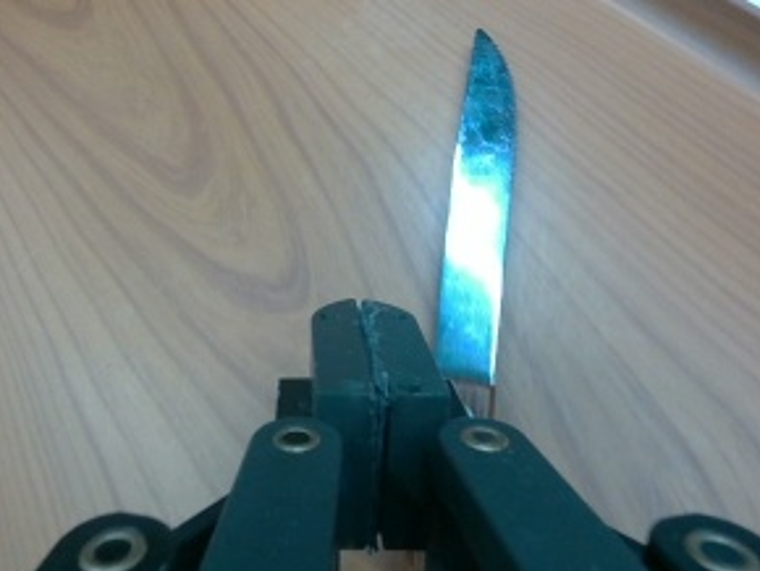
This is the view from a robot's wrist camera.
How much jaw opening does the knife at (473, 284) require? To grasp the knife at (473, 284), the gripper must open about 1.4 centimetres.
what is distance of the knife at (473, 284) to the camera In camera coordinates, the knife at (473, 284) has a depth of 12.6 centimetres.
